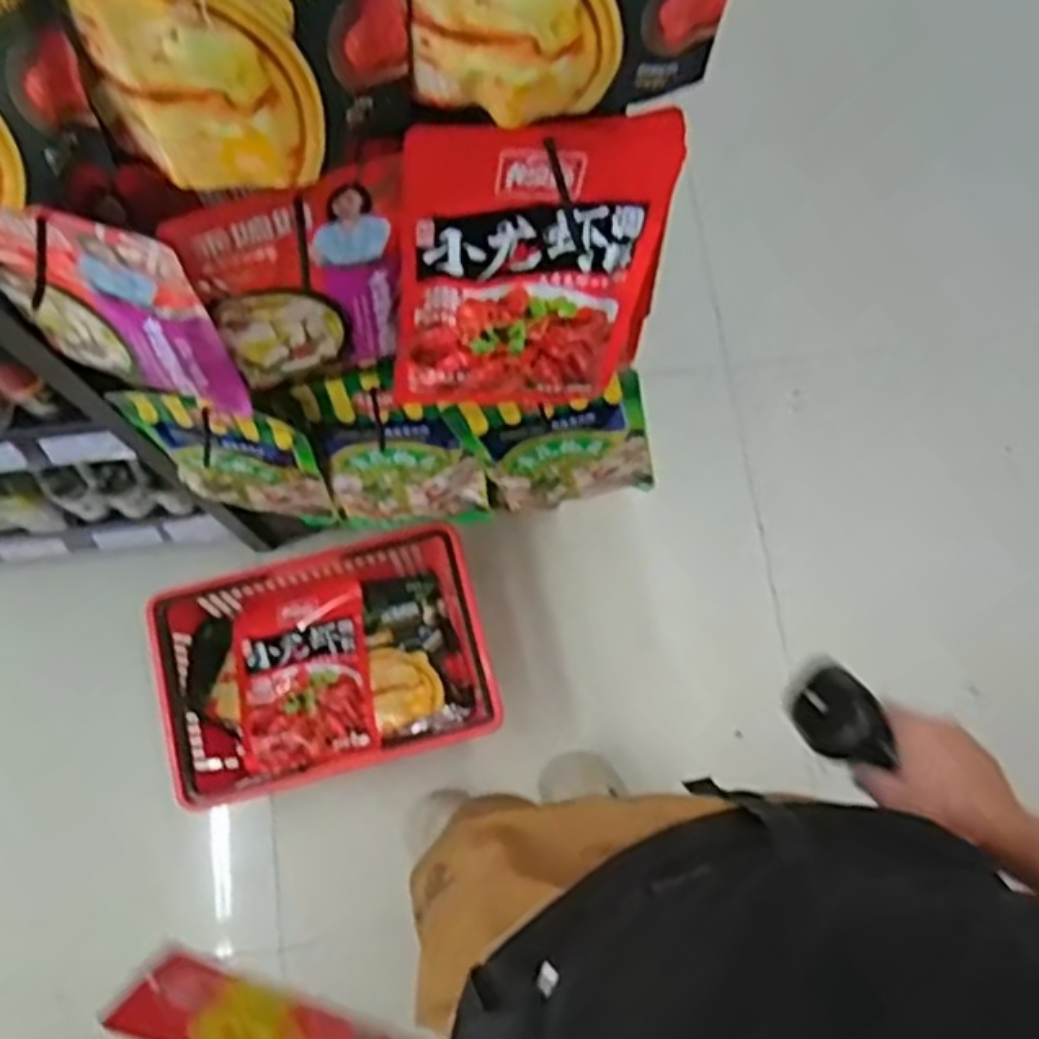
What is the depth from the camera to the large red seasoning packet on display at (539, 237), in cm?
66.5
